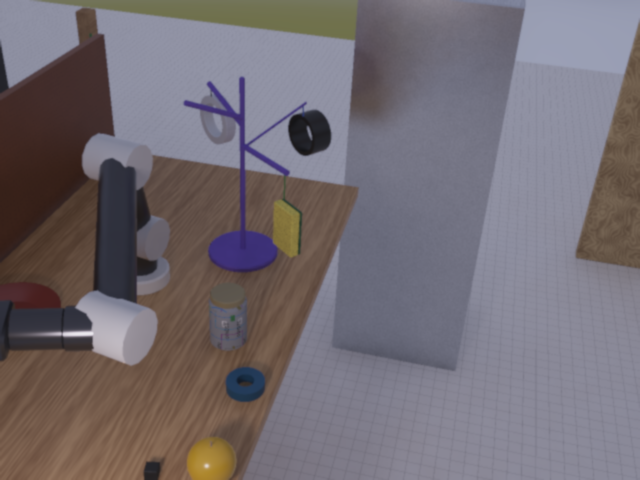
From where the picture was taken, the jar at pixel 228,316 is about 4.7 ft away.
Relative to the camera, pixel 421,460 sits at a depth of 7.5 ft.
The z-distance from the camera to the block at pixel 151,470 is 3.9 ft.
Checking pixel 147,316 against pixel 411,312, the farther from the camera turns out to be pixel 411,312.
